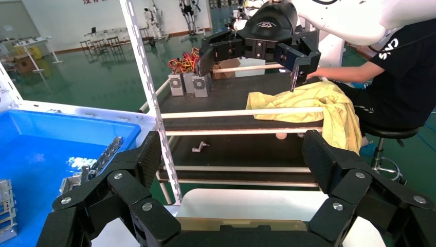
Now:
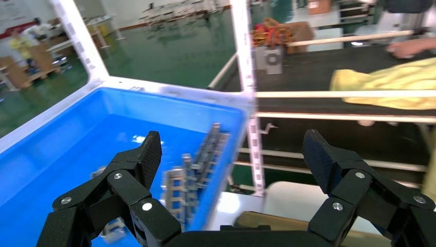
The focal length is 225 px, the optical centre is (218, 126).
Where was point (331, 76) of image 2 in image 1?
[247, 98]
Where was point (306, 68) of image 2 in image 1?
[229, 91]
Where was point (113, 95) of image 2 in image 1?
[22, 117]
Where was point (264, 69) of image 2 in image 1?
[192, 93]
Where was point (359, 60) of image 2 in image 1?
[270, 85]
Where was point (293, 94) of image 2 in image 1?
[212, 113]
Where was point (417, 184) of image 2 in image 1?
[316, 184]
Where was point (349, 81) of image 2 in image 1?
[258, 101]
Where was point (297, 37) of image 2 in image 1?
[222, 64]
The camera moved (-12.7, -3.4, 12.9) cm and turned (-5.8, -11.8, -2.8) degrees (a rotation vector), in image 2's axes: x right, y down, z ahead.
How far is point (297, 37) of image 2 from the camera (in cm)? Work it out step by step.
Same point in image 1: (222, 64)
Lens distortion: small
Without the rotation = (222, 64) rotated by (5.8, 11.8, 2.8) degrees = (274, 38)
Parallax in x = 274 - 297 = -23 px
Pixels from centre = 274 - 218 = 56 px
Depth = (focal length * move right - pixels from centre * move ahead) / parallax = (225 * (-12.7) - 56 * 12.9) / (-23) = (-2857.5 - 722.4) / (-23) = -3579.9 / (-23) = 155.6 cm
